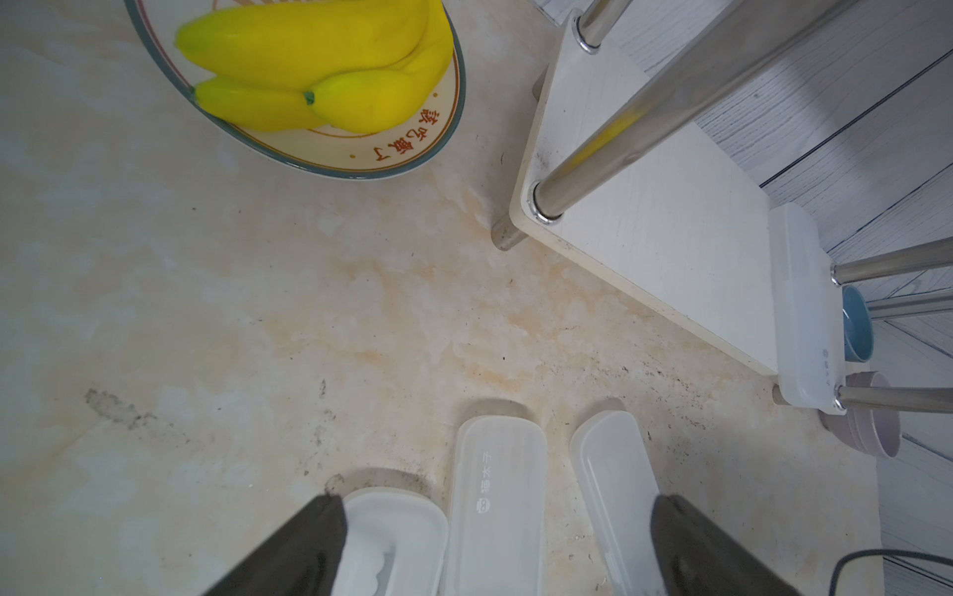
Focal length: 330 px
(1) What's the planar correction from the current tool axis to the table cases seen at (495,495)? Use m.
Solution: Right: 0.005 m, down: 0.123 m.
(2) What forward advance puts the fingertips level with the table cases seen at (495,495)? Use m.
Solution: About 0.094 m.
